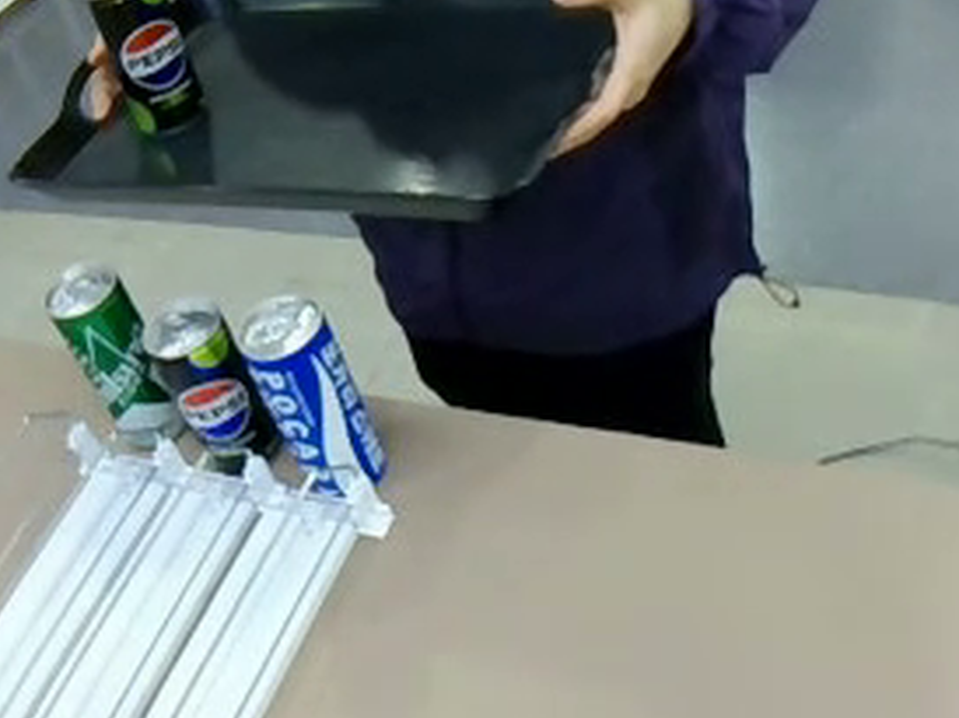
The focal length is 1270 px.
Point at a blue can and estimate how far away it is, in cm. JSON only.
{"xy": [299, 373], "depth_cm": 70.2}
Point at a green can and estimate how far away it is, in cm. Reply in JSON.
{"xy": [89, 302], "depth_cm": 76.0}
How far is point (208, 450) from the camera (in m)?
0.793
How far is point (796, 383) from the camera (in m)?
1.995
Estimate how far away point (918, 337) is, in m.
2.011
